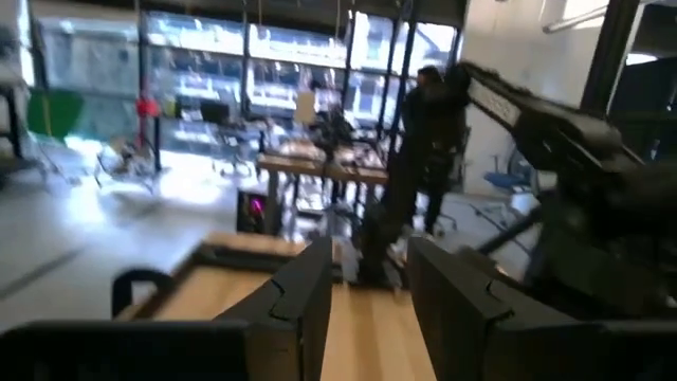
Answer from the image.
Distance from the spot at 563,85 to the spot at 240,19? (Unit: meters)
Around 3.61 m.
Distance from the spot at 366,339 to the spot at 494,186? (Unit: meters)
Around 3.78 m.
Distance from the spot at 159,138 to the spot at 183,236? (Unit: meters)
Around 1.78 m.
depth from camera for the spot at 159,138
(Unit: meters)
3.95 m, roughly.
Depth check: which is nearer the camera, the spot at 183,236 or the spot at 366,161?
The spot at 366,161 is closer.
